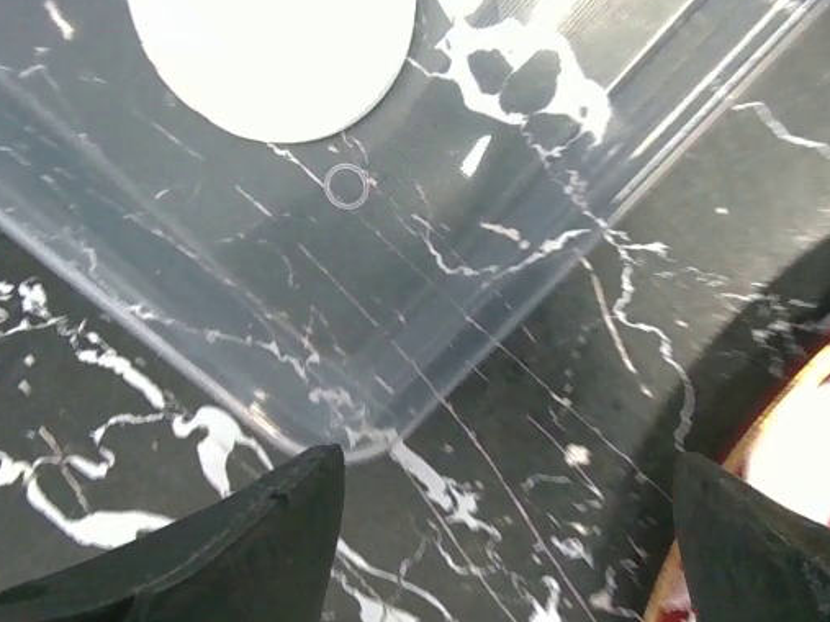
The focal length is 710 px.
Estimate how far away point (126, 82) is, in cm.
16.7
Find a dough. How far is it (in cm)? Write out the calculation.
Location: (275, 53)
Edge pixels: (153, 62), (403, 62)
Size in the image = 403 - 153 = 250 px
True size ≈ 5.8 cm
Depth = focal length * true size / size in the image = 710 * 5.8 / 250 = 16.5 cm
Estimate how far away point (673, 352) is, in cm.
18.8
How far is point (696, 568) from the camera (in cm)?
13.2
